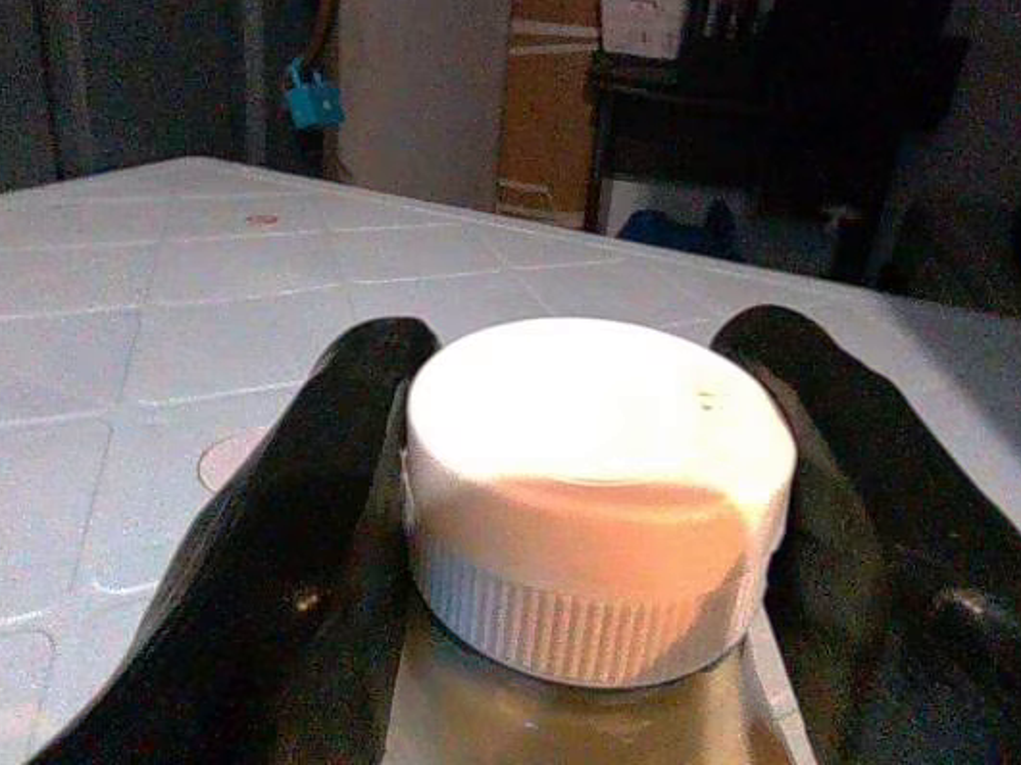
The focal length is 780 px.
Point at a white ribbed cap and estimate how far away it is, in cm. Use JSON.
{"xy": [602, 466], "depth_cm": 6.7}
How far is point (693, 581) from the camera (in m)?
0.06
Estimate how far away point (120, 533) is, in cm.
26.0
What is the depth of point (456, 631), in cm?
7.0
